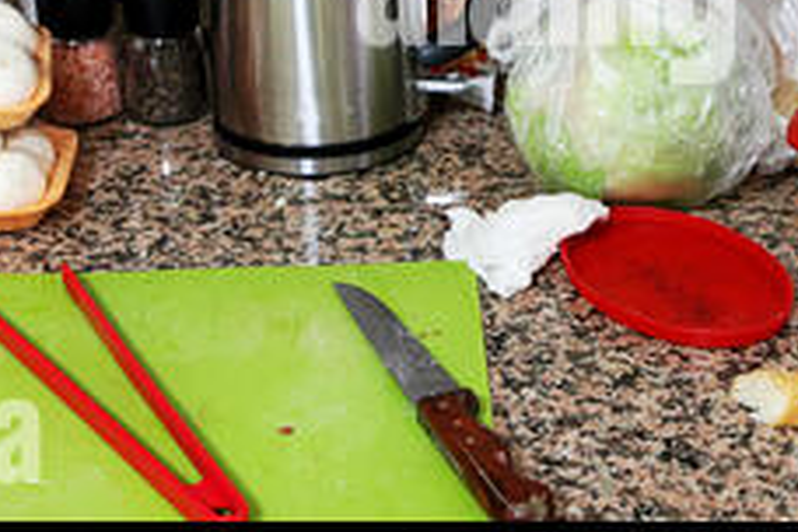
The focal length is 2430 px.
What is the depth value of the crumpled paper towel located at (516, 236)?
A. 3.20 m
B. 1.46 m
B
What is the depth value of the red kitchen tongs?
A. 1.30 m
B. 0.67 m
A
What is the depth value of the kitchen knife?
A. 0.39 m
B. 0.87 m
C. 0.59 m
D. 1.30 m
D
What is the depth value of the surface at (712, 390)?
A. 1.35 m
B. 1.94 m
A
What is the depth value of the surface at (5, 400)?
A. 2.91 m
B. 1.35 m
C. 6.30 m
B
